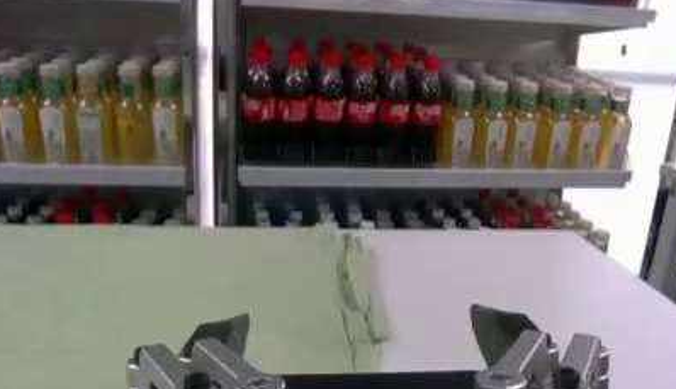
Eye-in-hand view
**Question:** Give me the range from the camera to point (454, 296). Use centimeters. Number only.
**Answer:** 42.1

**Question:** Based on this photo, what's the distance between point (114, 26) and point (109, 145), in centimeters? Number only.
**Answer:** 23.1

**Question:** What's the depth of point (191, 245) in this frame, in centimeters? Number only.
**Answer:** 47.3

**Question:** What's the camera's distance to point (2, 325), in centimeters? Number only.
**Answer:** 36.2

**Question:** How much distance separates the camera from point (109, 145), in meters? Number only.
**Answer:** 0.775

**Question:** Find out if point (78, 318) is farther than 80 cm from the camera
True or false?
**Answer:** false

